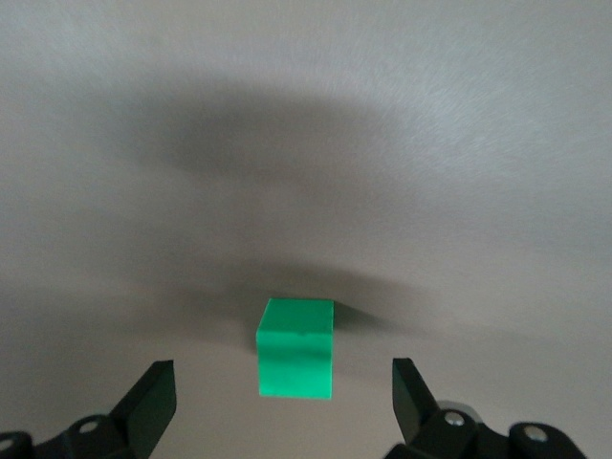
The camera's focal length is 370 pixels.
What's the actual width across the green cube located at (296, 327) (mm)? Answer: 33 millimetres
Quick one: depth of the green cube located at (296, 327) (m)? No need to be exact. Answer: 0.17 metres
